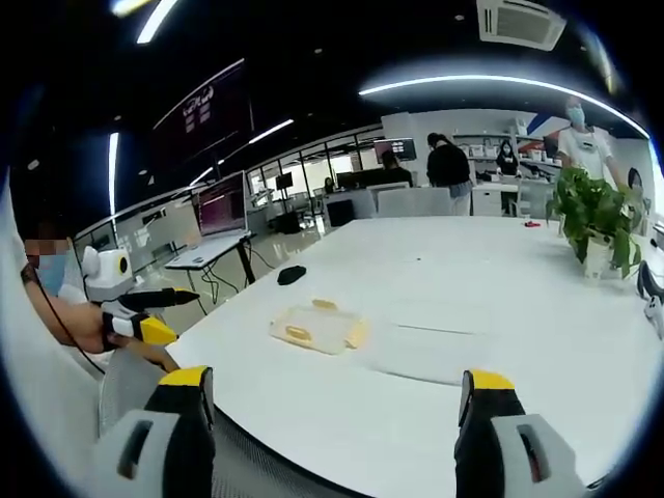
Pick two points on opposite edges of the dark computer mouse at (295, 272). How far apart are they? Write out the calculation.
Actual size ≈ 9.3 cm
Opposite edges: (278, 280), (305, 269)
Size in the image = sqrt((305 - 278)^2 + (280 - 269)^2) = 29 px
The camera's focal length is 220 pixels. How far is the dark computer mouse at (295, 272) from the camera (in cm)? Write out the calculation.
Distance from the camera = focal length * actual size / size in the image = 220 * 9.3 / 29 = 70.6 cm
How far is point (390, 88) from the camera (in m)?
3.13
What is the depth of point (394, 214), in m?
1.23
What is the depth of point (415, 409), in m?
0.22
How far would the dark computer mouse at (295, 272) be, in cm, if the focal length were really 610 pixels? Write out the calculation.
Distance from the camera = focal length * actual size / size in the image = 610 * 9.3 / 29 = 195.6 cm
